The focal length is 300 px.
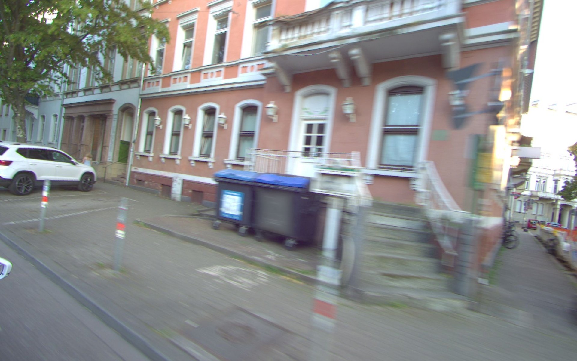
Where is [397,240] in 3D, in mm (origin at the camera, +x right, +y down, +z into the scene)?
(1797, 837, 4961)

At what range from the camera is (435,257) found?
15.8 ft

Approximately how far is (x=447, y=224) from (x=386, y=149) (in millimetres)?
2880

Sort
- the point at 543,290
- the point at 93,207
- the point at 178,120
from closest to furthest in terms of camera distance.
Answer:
the point at 543,290
the point at 93,207
the point at 178,120

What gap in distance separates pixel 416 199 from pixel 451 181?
80 cm

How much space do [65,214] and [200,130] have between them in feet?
21.6

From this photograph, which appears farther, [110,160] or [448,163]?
[110,160]

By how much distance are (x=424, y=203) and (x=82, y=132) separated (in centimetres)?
2275

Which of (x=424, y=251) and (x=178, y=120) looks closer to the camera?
(x=424, y=251)

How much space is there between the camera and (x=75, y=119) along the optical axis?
20.3 metres

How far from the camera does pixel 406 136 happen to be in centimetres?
740

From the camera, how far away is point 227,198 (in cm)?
684

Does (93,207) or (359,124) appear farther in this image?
(93,207)

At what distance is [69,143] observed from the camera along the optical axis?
21.5 meters

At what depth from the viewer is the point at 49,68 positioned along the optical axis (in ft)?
38.1

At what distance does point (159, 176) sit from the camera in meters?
14.1

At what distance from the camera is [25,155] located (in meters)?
9.39

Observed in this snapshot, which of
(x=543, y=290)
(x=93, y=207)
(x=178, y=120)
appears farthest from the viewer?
(x=178, y=120)

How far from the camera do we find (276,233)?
238 inches

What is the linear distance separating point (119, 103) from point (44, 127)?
1267 cm

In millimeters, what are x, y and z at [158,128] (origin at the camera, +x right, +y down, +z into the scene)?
(-6461, -2870, 14599)

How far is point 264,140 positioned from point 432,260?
253 inches

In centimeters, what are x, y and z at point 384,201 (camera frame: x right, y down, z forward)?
(192, 26, 603)
